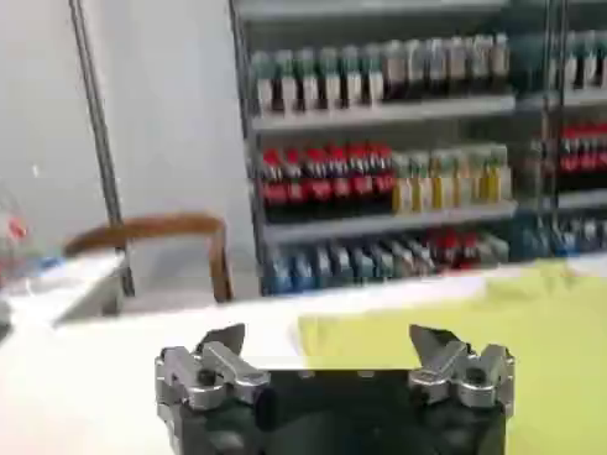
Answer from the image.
3D dist pixel column 364, row 183 to pixel column 486, row 212 - 0.44 m
pixel column 486, row 212/pixel column 209, row 163 farther from lens - pixel column 209, row 163
pixel column 188, row 177 depth from viewpoint - 1.83 m
pixel column 307, row 362–pixel column 577, row 89 distance - 1.52 m
less depth (pixel column 577, row 89 vs pixel column 307, row 362) - pixel column 307, row 362
distance camera to pixel column 364, row 183 - 1.36 m
distance camera to pixel column 371, row 183 - 1.36 m
